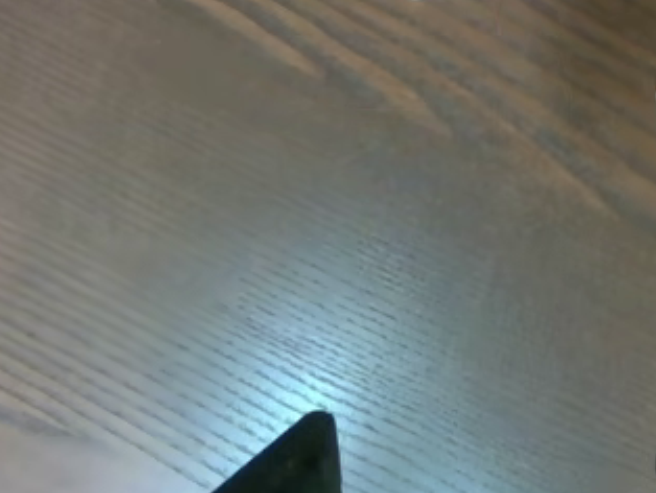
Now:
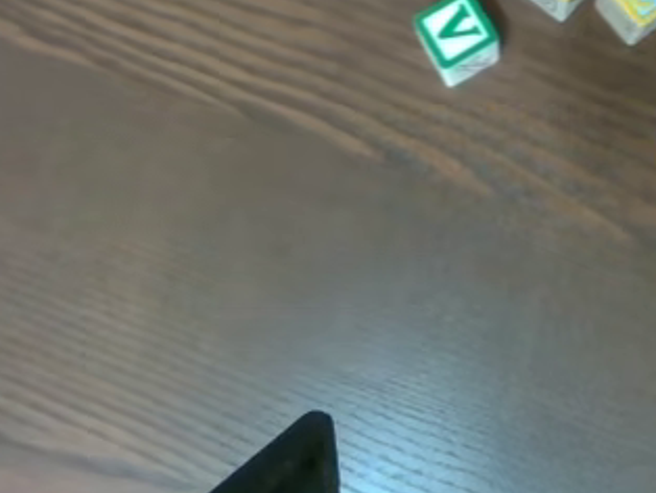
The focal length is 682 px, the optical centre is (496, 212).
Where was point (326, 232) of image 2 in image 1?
[246, 158]
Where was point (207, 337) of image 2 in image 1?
[93, 265]
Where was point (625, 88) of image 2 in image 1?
[624, 28]
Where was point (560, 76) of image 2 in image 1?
[549, 3]
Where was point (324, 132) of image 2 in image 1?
[254, 35]
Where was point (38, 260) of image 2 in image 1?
out of view
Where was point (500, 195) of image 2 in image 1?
[459, 138]
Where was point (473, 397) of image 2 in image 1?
[401, 368]
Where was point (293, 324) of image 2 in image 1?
[198, 262]
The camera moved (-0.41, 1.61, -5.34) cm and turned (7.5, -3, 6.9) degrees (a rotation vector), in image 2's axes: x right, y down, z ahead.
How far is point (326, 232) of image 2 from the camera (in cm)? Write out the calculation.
Same point in image 1: (246, 158)
Lens distortion: small
Corrected for the turn = (246, 158) rotated by (-7.5, 3, -6.9) degrees = (286, 275)
Parallax in y = 275 - 232 = 43 px
Pixels from centre = 275 - 212 = 63 px
Depth = (focal length · move down - pixels from centre · move ahead) / parallax = (682 · 1.61 - 63 · (-5.34)) / 43 = (1098.02 - (-336.42)) / 43 = 1434.44 / 43 = 33.4 cm
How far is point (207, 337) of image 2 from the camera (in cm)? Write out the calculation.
Same point in image 1: (93, 265)
Lens distortion: small
Corrected for the turn = (93, 265) rotated by (-7.5, 3, -6.9) degrees = (146, 399)
Parallax in y = 399 - 337 = 62 px
Pixels from centre = 399 - 212 = 187 px
Depth = (focal length · move down - pixels from centre · move ahead) / parallax = (682 · 1.61 - 187 · (-5.34)) / 62 = (1098.02 - (-998.58)) / 62 = 2096.6 / 62 = 33.8 cm
